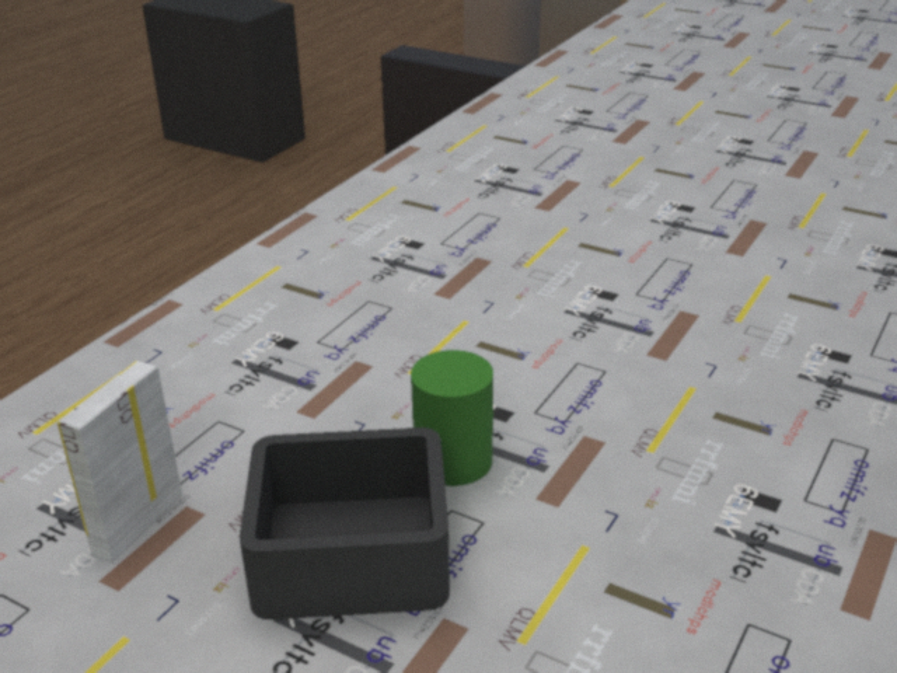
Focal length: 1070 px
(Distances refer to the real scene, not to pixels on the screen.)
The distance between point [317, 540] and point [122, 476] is 0.120 m.
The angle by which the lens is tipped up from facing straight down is 58 deg.
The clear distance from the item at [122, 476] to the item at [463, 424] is 0.136 m.
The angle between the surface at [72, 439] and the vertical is 0 deg.
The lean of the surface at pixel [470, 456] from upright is 0 deg.
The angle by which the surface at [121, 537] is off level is 90 deg.
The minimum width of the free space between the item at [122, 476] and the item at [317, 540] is 0.050 m.
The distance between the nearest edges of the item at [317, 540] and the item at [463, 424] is 0.009 m.
